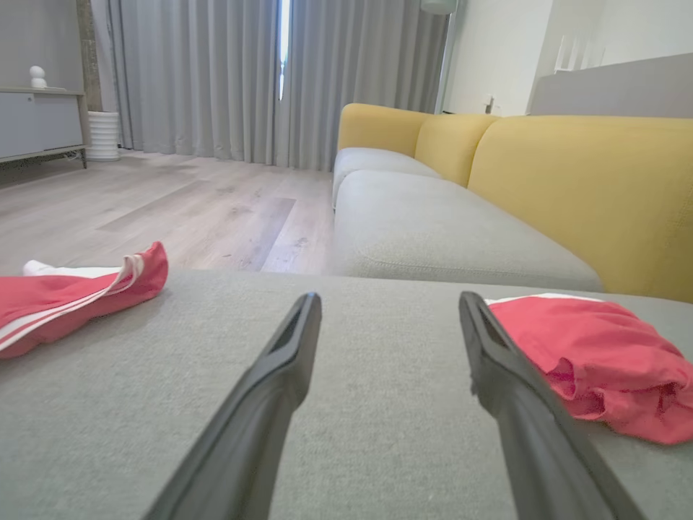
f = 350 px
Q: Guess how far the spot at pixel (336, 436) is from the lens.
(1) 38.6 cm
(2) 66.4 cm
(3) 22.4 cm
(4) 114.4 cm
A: (3) 22.4 cm
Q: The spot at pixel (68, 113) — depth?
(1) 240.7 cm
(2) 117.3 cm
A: (1) 240.7 cm
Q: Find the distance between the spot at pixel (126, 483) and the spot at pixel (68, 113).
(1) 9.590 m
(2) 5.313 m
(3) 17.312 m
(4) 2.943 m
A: (4) 2.943 m
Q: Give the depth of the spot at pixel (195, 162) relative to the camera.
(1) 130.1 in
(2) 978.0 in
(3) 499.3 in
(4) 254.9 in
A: (1) 130.1 in
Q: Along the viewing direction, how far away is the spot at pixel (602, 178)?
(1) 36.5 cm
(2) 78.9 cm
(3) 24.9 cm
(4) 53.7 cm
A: (2) 78.9 cm
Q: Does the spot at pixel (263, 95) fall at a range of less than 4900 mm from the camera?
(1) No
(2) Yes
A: (2) Yes
